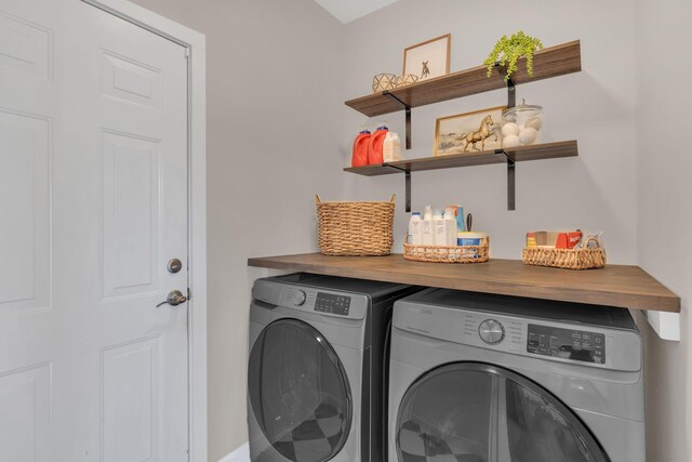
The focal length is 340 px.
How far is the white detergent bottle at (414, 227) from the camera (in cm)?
168.2
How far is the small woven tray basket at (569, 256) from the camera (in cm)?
132.9
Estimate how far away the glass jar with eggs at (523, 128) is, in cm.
153.5
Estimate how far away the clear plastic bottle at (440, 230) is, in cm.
158.6
